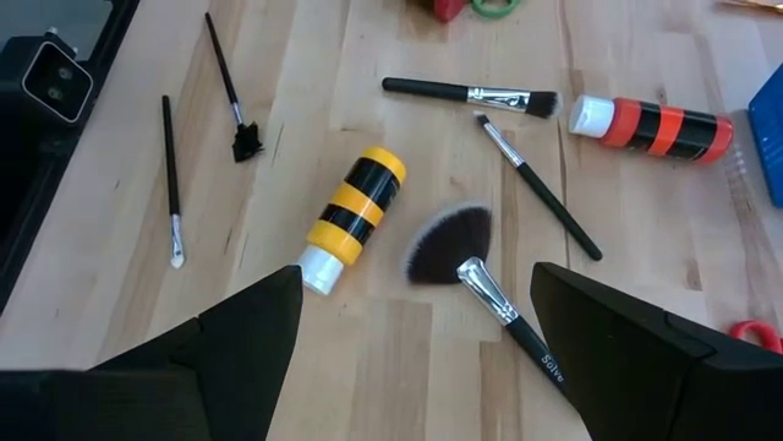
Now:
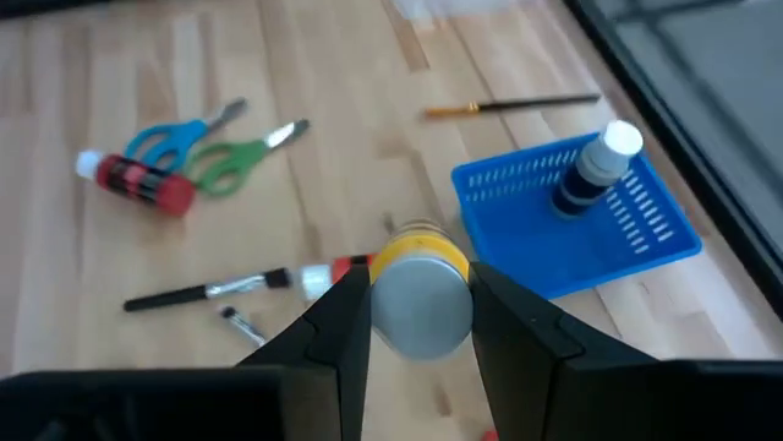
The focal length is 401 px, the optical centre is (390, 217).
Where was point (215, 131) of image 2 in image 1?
out of view
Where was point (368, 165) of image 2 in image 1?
[647, 33]
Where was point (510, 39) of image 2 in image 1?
out of view
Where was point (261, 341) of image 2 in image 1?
[512, 155]
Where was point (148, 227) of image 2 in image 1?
[412, 23]
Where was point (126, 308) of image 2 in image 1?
[385, 83]
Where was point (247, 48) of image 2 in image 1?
out of view
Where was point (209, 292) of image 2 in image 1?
[470, 94]
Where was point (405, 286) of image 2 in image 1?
out of view
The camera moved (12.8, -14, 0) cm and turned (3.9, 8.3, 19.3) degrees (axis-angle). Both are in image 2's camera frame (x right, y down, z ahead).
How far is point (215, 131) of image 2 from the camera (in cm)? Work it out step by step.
Same point in image 1: out of view, so can't triangulate
Depth ≈ 38.7 cm
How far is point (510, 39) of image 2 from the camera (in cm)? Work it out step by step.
Same point in image 1: out of view, so can't triangulate
Depth ≈ 43.9 cm
